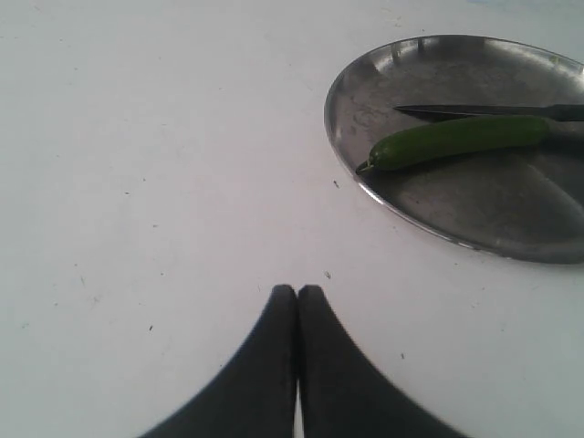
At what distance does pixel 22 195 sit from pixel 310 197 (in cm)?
15.8

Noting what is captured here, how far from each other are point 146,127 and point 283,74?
0.119 meters

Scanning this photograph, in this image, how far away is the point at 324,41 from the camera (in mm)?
404

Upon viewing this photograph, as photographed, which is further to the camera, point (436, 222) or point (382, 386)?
point (436, 222)

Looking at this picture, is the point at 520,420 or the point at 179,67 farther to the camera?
the point at 179,67

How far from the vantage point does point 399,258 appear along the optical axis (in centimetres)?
23.2

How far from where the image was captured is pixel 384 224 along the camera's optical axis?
24.8 cm

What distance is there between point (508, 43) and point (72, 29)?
1.231 feet

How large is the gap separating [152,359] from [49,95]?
0.716 feet

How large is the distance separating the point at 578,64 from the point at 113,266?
1.223ft

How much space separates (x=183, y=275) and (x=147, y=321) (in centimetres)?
2.8

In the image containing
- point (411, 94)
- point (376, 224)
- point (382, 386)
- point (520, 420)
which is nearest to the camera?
point (382, 386)

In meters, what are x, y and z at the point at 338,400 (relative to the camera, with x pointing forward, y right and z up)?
(0.068, 0.007, -0.030)

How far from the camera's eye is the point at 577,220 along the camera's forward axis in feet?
0.850

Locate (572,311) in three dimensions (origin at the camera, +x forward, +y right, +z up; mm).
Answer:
(216, 134, -54)

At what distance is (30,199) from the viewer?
244mm

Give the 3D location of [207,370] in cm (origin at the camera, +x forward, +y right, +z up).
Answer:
(18.4, -3.4, -7.0)

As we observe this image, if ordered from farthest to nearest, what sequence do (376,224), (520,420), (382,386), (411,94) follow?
(411,94) > (376,224) > (520,420) > (382,386)

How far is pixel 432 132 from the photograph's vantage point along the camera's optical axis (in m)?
0.272

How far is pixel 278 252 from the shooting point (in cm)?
22.9

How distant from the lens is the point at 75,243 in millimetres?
226

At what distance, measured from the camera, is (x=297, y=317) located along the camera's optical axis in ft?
0.316
